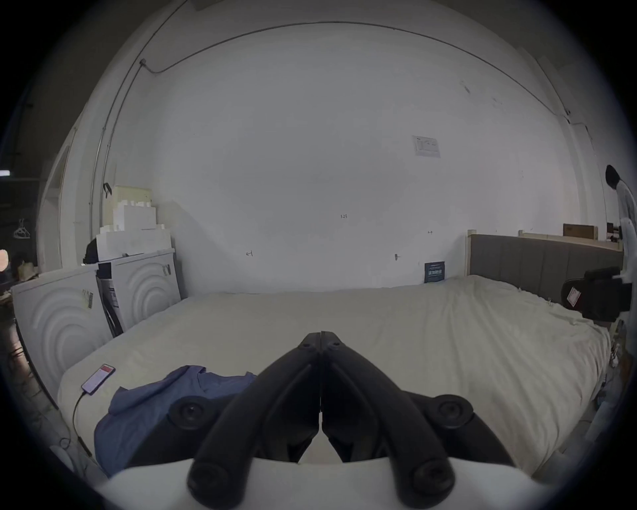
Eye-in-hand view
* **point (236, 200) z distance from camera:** 1185 mm
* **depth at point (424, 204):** 1141 mm
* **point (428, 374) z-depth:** 364 mm
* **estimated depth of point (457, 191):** 1112 mm
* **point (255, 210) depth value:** 1190 mm
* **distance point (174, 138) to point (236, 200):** 961 mm
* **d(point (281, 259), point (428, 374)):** 1043 mm
